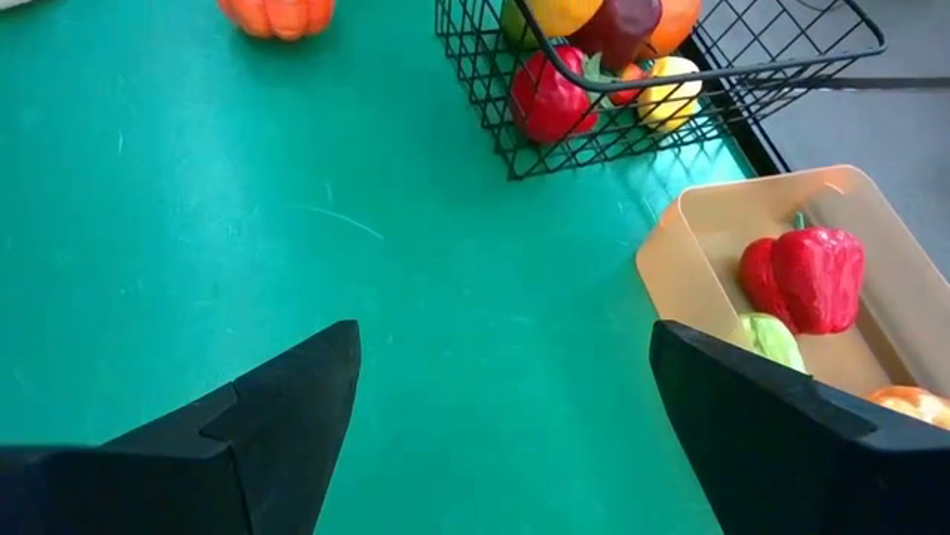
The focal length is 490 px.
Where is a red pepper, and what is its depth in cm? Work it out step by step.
Location: (799, 268)
Opposite edges: (802, 229), (802, 332)
Size in pixels = 332 - 229 = 103 px
Physical size ~ 6.9 cm
Depth = focal length * physical size / size in pixels = 490 * 6.9 / 103 = 32.8 cm
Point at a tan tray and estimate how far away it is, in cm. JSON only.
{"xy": [892, 349], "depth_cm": 35.7}
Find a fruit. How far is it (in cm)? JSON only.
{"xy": [671, 24], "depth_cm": 40.8}
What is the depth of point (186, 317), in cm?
25.9
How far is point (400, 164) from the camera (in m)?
0.339
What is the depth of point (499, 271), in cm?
32.0
